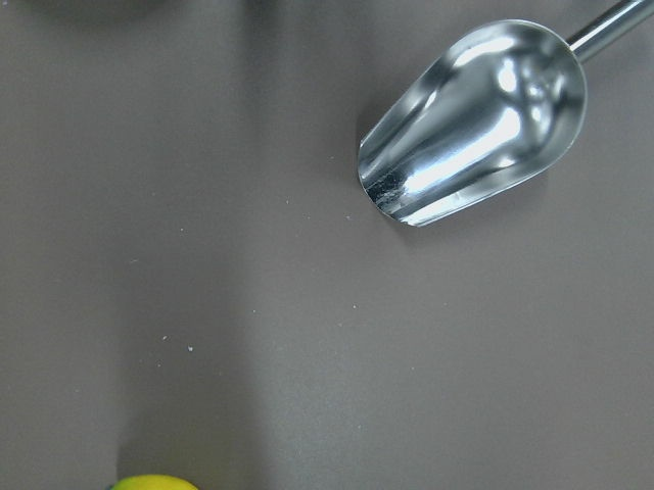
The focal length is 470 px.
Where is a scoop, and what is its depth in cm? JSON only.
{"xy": [494, 112], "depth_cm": 31.3}
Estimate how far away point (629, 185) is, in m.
0.343
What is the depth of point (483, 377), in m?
0.346
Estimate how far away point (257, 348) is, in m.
0.336
